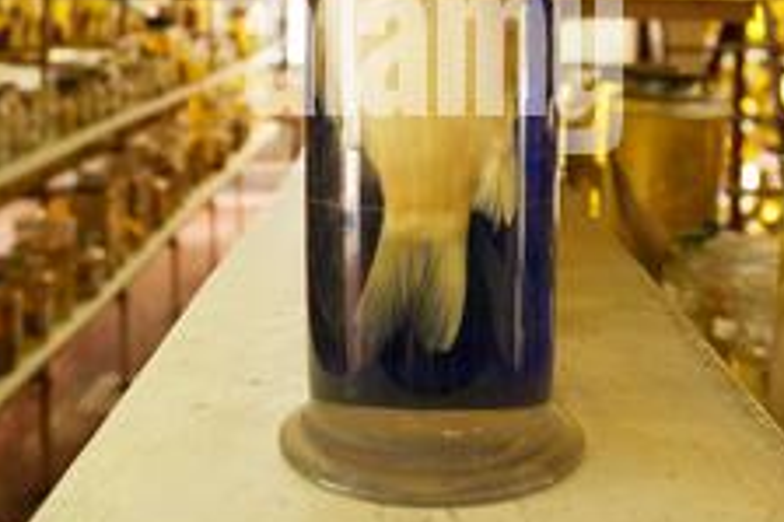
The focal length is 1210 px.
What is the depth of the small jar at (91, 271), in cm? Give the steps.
Edges: (91, 240), (91, 298)
Real size ~ 19.0 cm
Size in the image = 298 - 240 = 58 px
Depth = focal length * real size / size in the image = 1210 * 19.0 / 58 = 396.4 cm
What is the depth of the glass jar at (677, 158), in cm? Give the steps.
Edges: (684, 87), (661, 261)
Real size ~ 22.9 cm
Size in the image = sqrt((684 - 661)**2 + (261 - 87)**2) = 176 px
Depth = focal length * real size / size in the image = 1210 * 22.9 / 176 = 157.4 cm
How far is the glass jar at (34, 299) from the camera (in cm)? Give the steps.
Edges: (26, 255), (40, 340)
Real size ~ 23.9 cm
Size in the image = sqrt((40 - 26)**2 + (340 - 255)**2) = 86 px
Depth = focal length * real size / size in the image = 1210 * 23.9 / 86 = 336.3 cm
